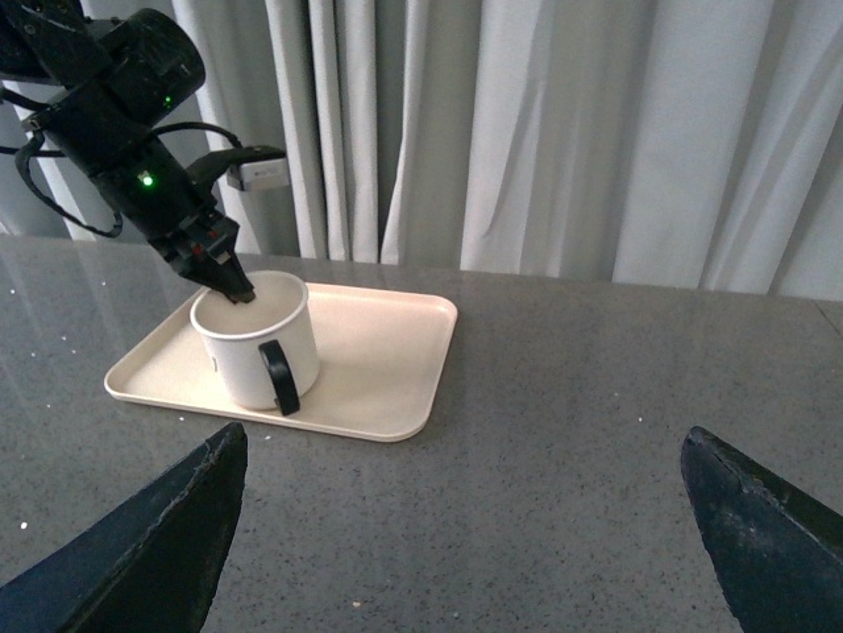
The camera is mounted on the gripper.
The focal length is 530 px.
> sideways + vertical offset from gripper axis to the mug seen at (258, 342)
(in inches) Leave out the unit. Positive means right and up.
[-5.3, -5.7]
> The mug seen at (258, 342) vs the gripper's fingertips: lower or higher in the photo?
higher
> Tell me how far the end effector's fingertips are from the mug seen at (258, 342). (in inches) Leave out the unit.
12.9
